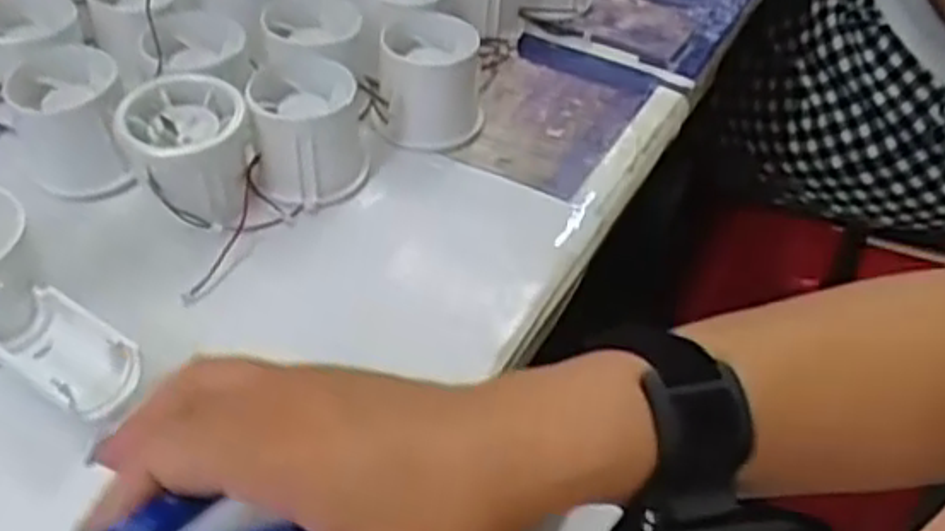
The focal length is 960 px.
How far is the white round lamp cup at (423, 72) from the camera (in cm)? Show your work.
Edge pixels: (430, 10), (430, 151)
Real span ≈ 7.3 cm
Span in the image = 151 − 10 = 141 px
Depth = focal length × real span / span in the image = 960 × 7.3 / 141 = 49.7 cm
